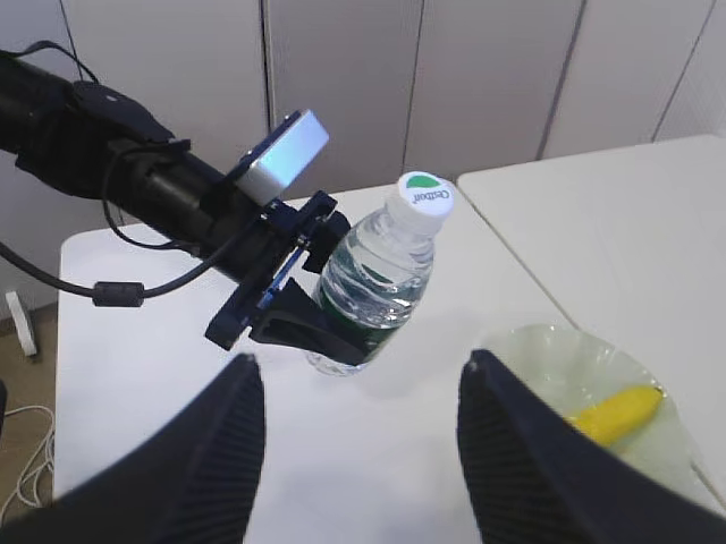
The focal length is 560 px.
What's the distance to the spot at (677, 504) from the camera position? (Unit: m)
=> approximately 0.067 metres
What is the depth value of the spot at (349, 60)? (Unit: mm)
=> approximately 1378 millimetres
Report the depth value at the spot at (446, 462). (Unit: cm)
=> approximately 56.6 centimetres
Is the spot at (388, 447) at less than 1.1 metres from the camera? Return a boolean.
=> true
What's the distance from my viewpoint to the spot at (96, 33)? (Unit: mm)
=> approximately 1136 millimetres
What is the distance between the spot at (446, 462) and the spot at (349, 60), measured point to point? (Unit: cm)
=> approximately 106.8 centimetres
